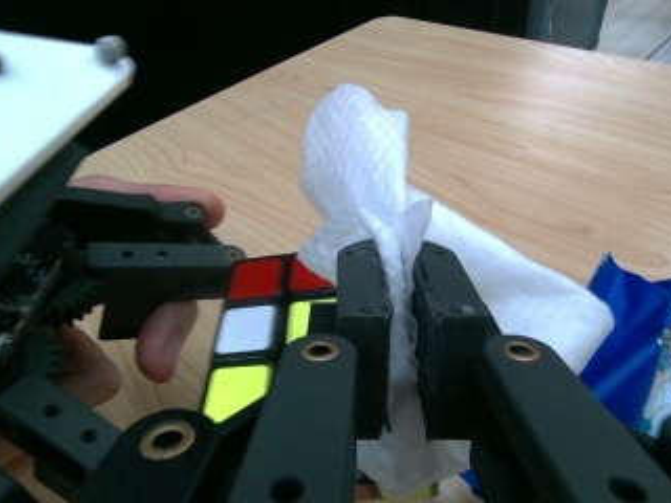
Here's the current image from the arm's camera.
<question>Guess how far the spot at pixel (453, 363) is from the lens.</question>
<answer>About 7.5 cm</answer>
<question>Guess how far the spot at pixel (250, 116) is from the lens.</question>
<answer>About 42.6 cm</answer>
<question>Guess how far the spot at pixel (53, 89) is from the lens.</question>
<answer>About 8.9 cm</answer>
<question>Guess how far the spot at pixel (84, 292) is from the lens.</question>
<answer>About 13.0 cm</answer>
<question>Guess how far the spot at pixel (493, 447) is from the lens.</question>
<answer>About 6.6 cm</answer>
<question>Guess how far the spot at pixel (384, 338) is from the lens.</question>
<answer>About 7.7 cm</answer>
